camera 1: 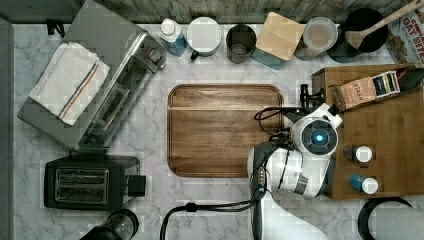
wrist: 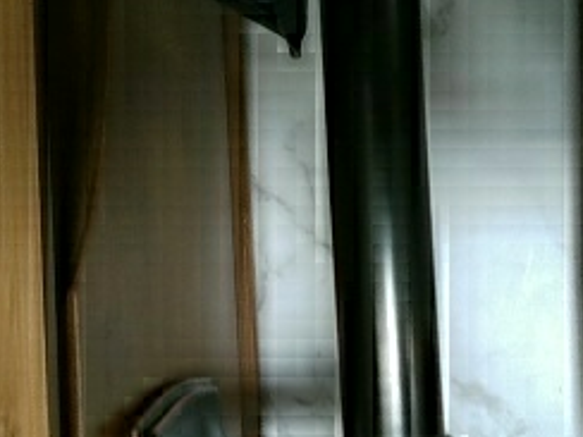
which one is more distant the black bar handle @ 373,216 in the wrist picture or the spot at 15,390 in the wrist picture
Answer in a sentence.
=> Measured from the camera, the farther of the black bar handle @ 373,216 in the wrist picture and the spot at 15,390 in the wrist picture is the black bar handle @ 373,216 in the wrist picture.
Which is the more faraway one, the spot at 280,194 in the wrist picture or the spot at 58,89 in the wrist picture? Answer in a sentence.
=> Between the spot at 280,194 in the wrist picture and the spot at 58,89 in the wrist picture, the greater distance from the camera belongs to the spot at 280,194 in the wrist picture.
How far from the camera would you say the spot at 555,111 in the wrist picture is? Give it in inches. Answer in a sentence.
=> In camera coordinates, the spot at 555,111 in the wrist picture has a depth of 8.6 inches.
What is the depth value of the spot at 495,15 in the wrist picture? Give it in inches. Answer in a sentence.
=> The image puts the spot at 495,15 in the wrist picture at a depth of 8.8 inches.
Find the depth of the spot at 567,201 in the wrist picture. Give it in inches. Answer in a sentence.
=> The depth at the spot at 567,201 in the wrist picture is 8.6 inches.
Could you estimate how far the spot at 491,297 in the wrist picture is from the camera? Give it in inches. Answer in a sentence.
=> The image puts the spot at 491,297 in the wrist picture at a depth of 8.8 inches.
